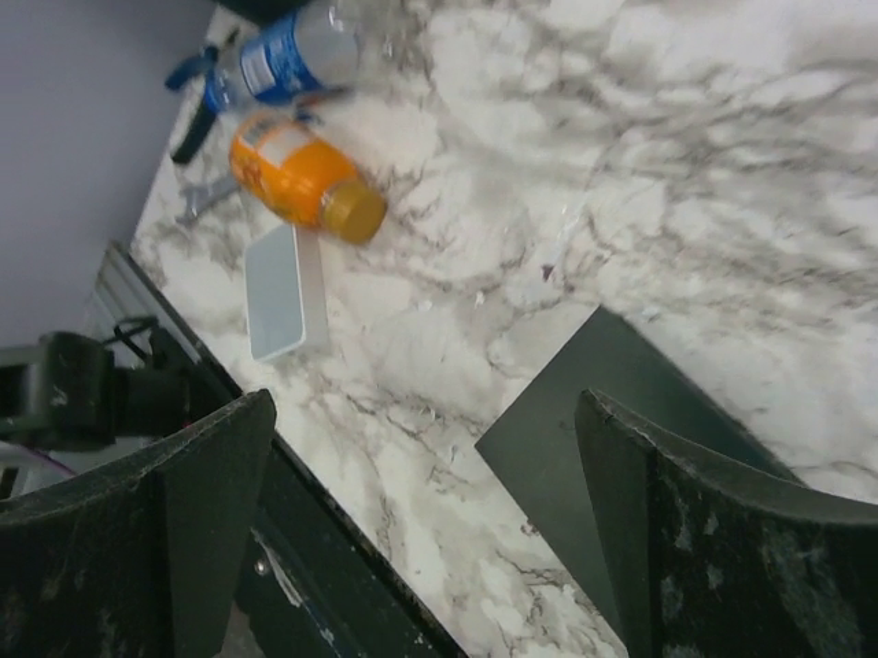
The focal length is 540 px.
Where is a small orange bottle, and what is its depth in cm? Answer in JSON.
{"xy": [306, 181], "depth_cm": 35.8}
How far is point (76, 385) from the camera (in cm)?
40.5
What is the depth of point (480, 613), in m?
0.299
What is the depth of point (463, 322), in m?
0.330
